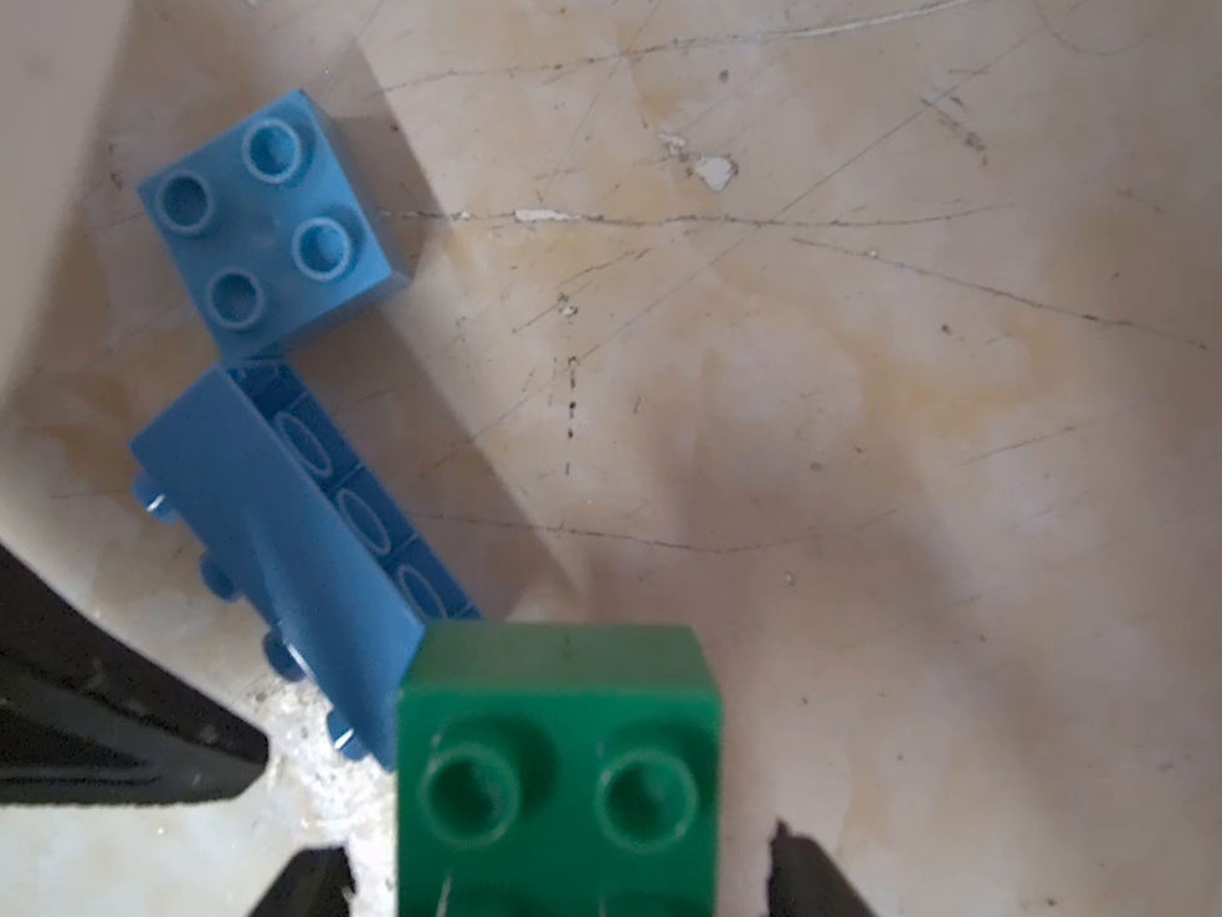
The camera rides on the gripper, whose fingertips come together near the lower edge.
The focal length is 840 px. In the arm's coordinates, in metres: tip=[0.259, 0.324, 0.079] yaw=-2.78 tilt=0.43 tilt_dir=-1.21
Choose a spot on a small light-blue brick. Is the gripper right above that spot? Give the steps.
Small light-blue brick: pixel (260, 214)
Where the gripper would land: (550, 916)
Gap right in the image ≈ -0.048 m
Gap up in the image ≈ 0.083 m
Image right, in the arm's axes = (cos(yaw), sin(yaw)) = (cos(-2.78), sin(-2.78)) = (-0.935, -0.354)
Image up, in the arm's axes = (-sin(yaw), cos(yaw)) = (0.354, -0.935)
Move = gap right · image right + gap up · image up = -0.048 · (-0.935, -0.354) + 0.083 · (0.354, -0.935) = (0.074, -0.061) m
Goal = tip + move = (0.259, 0.324) + (0.074, -0.061) = (0.333, 0.263) m
Length of the move = √(0.074² + (-0.061)²) = 0.096 m
Lined up (within 0.02 m)? 0.096 ≥ 0.02, so no
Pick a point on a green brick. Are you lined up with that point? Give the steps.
Green brick: pixel (558, 726)
Where the gripper would land: (550, 916)
Gap right in the image ≈ 0.001 m
Gap up in the image ≈ 0.024 m
Image right, in the arm's axes = (cos(yaw), sin(yaw)) = (cos(-2.78), sin(-2.78)) = (-0.935, -0.354)
Image up, in the arm's axes = (-sin(yaw), cos(yaw)) = (0.354, -0.935)
Move = gap right · image right + gap up · image up = 0.001 · (-0.935, -0.354) + 0.024 · (0.354, -0.935) = (0.008, -0.023) m
Goal = tip + move = (0.259, 0.324) + (0.008, -0.023) = (0.267, 0.301) m
Length of the move = √(0.008² + (-0.023)²) = 0.024 m
Lined up (within 0.02 m)? 0.024 ≥ 0.02, so no
